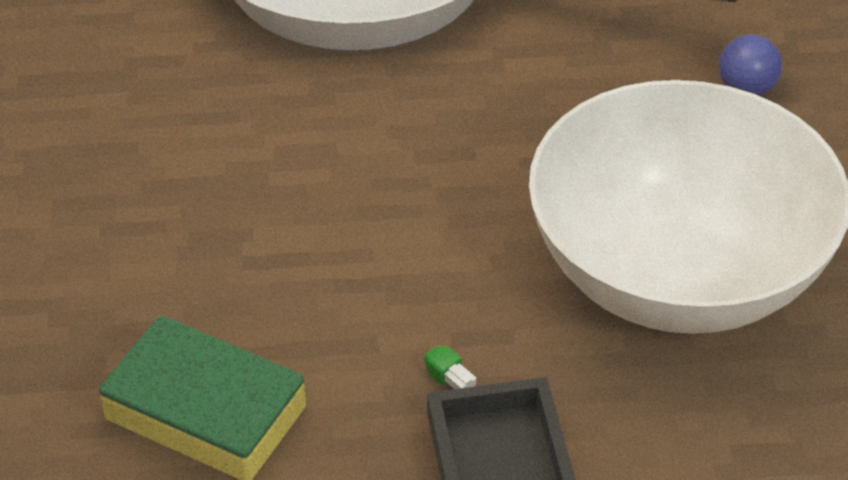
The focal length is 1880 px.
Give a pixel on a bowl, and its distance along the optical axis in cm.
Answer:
(688,204), 121.7 cm

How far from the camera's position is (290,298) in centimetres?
117.3

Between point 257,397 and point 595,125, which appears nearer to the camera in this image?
point 257,397

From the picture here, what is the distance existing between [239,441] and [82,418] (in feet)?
0.358

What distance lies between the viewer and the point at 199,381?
109.0 cm

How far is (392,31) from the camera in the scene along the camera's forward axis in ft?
4.304

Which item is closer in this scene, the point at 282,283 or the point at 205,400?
the point at 205,400

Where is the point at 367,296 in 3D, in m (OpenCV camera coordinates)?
(-0.035, 0.035, 1.174)

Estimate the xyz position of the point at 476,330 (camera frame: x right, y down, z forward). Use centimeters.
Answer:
(3.2, 5.6, 115.4)

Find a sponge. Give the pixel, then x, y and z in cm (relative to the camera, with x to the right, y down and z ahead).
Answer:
(203,397), at (-12.7, 9.1, 108.2)

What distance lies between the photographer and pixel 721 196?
121.3cm

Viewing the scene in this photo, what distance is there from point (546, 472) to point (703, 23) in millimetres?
423

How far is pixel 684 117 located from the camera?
1.210 m

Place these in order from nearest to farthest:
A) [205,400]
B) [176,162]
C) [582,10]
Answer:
1. [205,400]
2. [176,162]
3. [582,10]

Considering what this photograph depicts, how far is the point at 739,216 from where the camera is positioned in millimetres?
1206

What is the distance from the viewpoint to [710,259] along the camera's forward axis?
3.901 ft

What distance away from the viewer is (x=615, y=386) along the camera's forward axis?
1123 millimetres

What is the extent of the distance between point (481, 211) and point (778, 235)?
0.191 meters

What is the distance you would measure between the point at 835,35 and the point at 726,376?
335 millimetres
